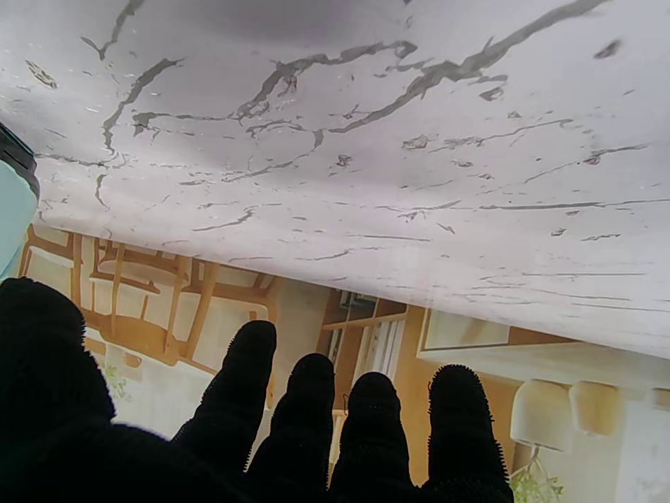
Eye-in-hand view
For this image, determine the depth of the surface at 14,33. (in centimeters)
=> 10.6 cm
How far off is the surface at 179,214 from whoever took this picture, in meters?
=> 0.285 m
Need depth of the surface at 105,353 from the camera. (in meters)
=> 0.629 m
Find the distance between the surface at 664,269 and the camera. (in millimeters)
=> 185 mm
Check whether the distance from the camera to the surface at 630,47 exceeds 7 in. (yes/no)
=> No
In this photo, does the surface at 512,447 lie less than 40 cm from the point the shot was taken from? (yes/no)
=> No
